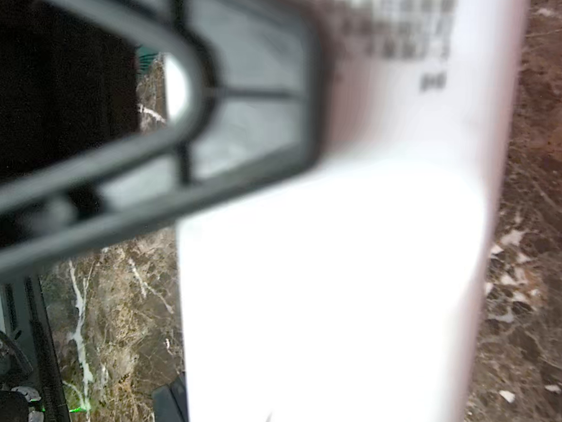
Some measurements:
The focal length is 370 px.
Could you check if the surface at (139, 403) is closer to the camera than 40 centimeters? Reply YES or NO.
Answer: YES
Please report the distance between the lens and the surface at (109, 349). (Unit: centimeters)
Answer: approximately 32.6 centimeters
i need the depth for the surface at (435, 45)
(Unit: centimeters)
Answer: approximately 4.6 centimeters
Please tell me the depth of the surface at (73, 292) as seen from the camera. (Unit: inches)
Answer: approximately 15.2 inches
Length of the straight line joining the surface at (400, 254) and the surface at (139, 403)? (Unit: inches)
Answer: approximately 11.7 inches
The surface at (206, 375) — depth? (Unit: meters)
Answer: approximately 0.060 meters
